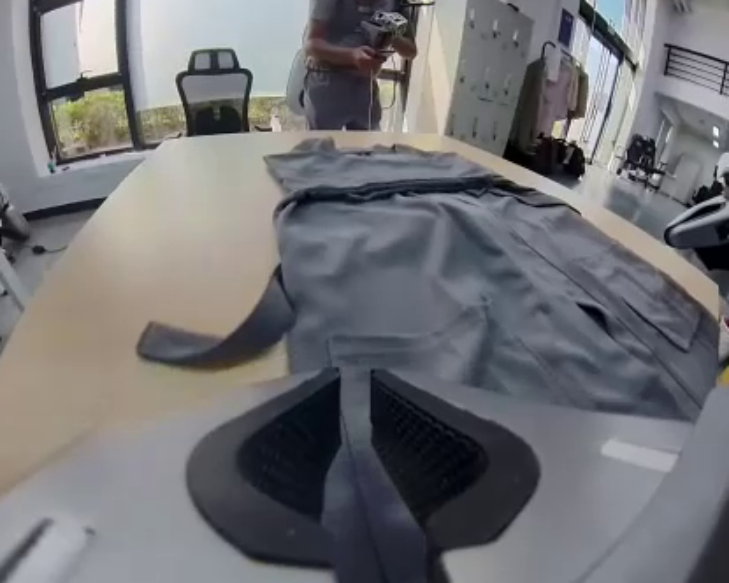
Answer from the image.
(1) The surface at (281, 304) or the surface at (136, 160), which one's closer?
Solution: The surface at (281, 304).
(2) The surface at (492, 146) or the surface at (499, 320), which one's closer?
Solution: The surface at (499, 320).
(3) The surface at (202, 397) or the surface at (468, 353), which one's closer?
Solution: The surface at (202, 397).
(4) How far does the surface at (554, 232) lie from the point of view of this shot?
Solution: 33.9 centimetres.
